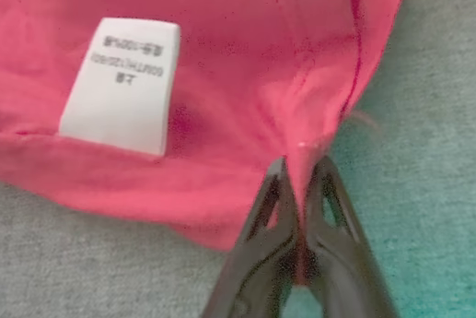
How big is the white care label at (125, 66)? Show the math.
Real size ≈ 3.2 cm
Edge pixels: (110, 145), (135, 20)
Size in the image = √((135 − 110)² + (145 − 20)²) = 127 px
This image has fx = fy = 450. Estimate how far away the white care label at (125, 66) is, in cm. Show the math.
Depth = focal length × real size / size in the image = 450 × 3.2 / 127 = 11.3 cm
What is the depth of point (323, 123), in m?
0.105
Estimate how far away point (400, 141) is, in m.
0.111
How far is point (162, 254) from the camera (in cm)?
11.0
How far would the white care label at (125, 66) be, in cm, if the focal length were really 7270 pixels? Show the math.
Depth = focal length × real size / size in the image = 7270 × 3.2 / 127 = 183.2 cm
